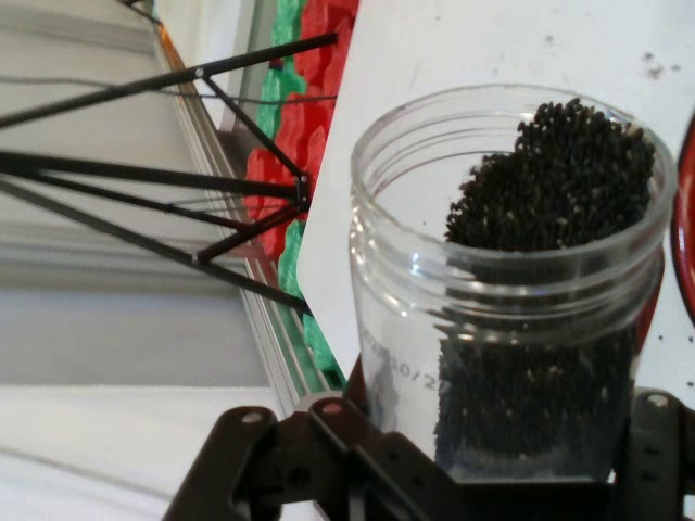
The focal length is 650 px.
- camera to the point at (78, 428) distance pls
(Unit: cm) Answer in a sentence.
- Along the camera's viewing axis, the point at (78, 428) is 77.8 centimetres out.
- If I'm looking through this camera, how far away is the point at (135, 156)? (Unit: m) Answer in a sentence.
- From where the picture was taken, the point at (135, 156) is about 1.637 metres away.
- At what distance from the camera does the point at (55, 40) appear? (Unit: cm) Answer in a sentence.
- The camera sees the point at (55, 40) at a depth of 242.8 centimetres.
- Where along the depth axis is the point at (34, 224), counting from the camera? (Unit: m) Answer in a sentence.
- From where the picture was taken, the point at (34, 224) is about 1.021 metres away.
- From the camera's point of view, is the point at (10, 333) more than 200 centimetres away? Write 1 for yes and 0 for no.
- 0
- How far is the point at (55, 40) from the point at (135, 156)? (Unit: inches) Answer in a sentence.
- The segment joining the point at (55, 40) and the point at (135, 156) has a length of 43.5 inches.
